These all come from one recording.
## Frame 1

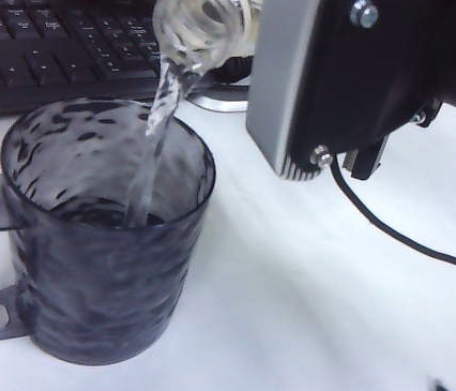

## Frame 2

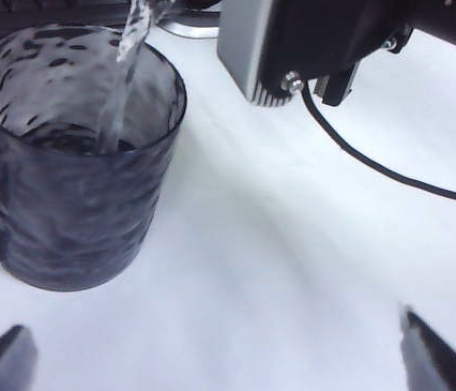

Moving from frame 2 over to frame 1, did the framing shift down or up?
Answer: up
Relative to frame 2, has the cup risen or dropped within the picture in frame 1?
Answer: dropped
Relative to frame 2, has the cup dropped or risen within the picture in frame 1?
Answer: dropped
